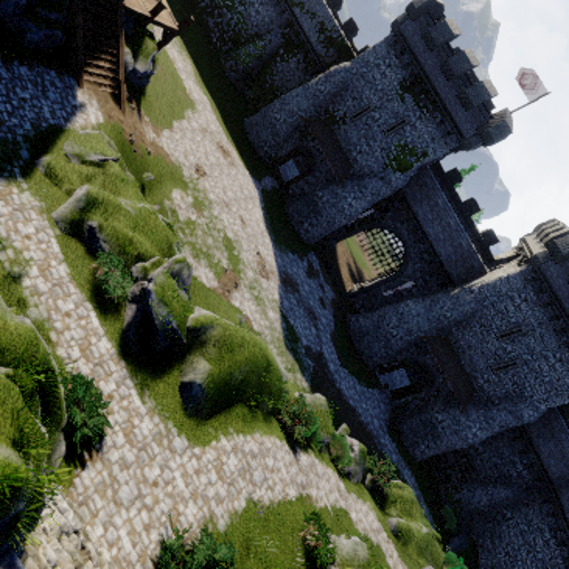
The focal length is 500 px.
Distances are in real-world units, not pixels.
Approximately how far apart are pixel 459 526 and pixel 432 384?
440 inches

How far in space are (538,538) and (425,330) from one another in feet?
52.7

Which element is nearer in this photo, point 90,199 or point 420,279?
point 90,199

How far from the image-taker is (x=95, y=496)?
1265cm

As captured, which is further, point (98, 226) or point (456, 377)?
point (456, 377)

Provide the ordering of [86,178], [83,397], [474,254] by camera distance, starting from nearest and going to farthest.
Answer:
1. [83,397]
2. [86,178]
3. [474,254]

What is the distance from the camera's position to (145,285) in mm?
17032

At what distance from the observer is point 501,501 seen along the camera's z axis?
4371cm

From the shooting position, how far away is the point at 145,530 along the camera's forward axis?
13.7m

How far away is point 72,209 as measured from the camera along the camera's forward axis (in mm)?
16204

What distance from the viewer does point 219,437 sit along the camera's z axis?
58.9 ft

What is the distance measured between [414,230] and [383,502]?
21939mm

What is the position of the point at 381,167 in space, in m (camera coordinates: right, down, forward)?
(7.49, -9.47, 40.45)

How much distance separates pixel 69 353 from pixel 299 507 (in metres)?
11.4

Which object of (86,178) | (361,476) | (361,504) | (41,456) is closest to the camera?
(41,456)

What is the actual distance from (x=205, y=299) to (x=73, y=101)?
38.4 feet

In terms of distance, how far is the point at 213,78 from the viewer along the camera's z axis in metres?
40.7

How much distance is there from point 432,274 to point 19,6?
36.6 meters

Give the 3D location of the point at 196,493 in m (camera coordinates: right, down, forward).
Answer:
(-2.80, 6.38, 15.91)

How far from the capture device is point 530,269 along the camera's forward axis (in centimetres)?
3893

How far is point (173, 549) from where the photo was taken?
1387 cm

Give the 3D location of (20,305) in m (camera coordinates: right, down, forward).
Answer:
(-7.48, 0.61, 13.26)

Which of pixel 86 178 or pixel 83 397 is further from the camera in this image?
pixel 86 178
